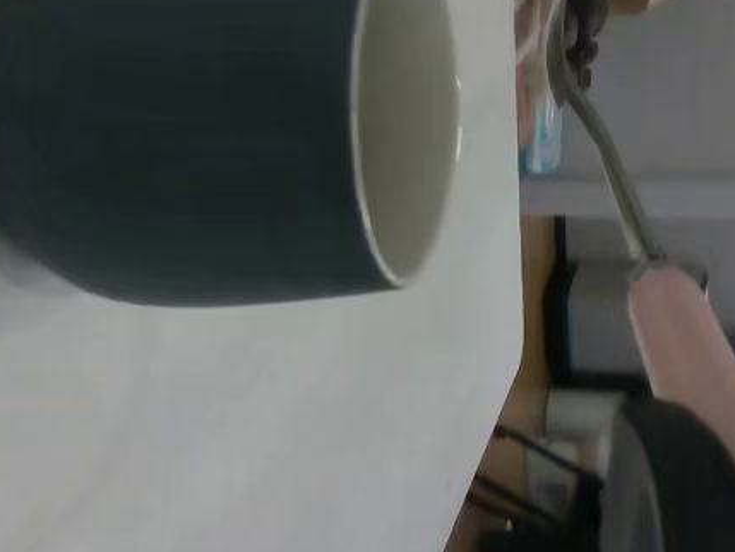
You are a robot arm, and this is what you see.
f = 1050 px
Question: Of point (86, 374) and point (38, 227), which is a longer way from the camera? Answer in JSON.
Answer: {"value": "point (86, 374)"}

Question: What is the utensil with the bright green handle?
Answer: The handle of the metal utensil is pale pink, not green.

Question: Distance between point (398, 210) and the cup located at (192, 98) please
Report lengths in centimeters. Answer in JSON.
Answer: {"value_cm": 6.6}

Question: i need the depth for the cup located at (192, 98)
Report lengths in centimeters. Answer in JSON.
Answer: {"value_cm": 19.2}

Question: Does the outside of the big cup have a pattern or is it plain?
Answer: The outside of the cup looks plain, with no pattern on it.

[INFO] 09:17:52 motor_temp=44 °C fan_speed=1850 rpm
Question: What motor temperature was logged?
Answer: The logged motor temperature was 44 °C.

Question: Can you tell if point (393, 18) is more than 10 cm away from the camera? Answer in JSON.
Answer: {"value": true}

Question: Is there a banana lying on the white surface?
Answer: No, there isn't one.

